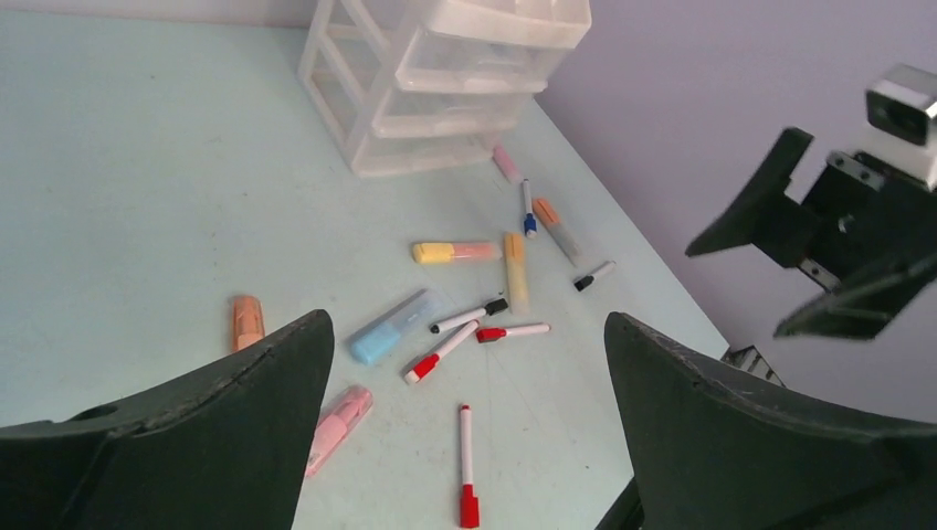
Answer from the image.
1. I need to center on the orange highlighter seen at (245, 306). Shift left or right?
left
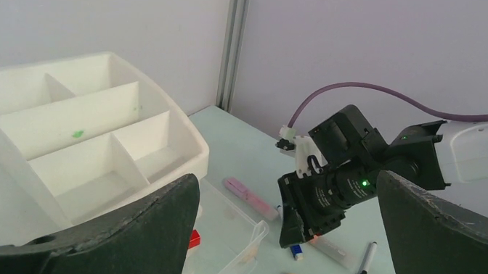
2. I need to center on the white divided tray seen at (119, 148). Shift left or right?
left
